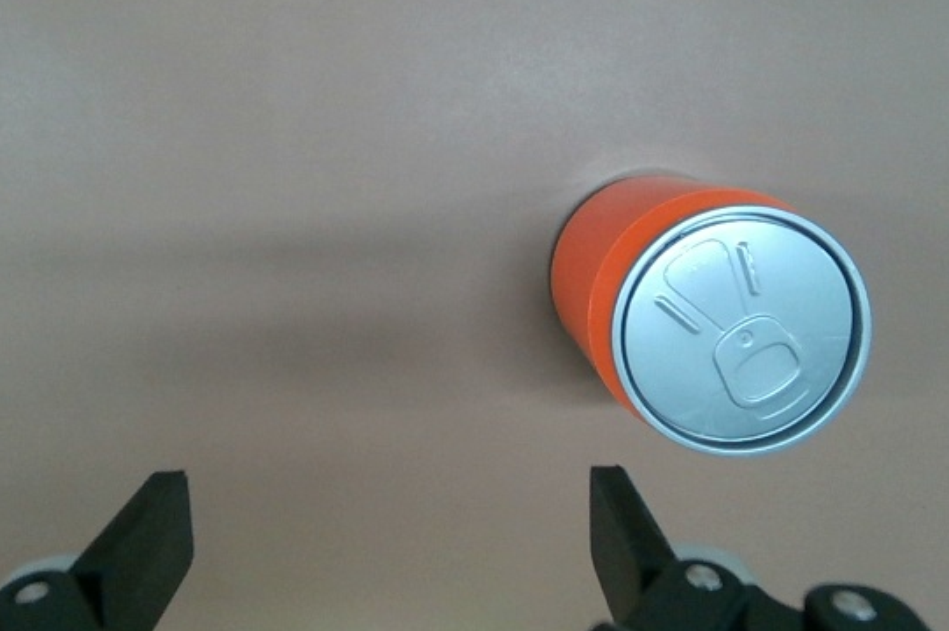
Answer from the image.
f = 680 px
end effector approach offset of the orange can ... 26.7 centimeters.
fingertip-to-orange can lateral offset ... Right 19.4 centimeters.
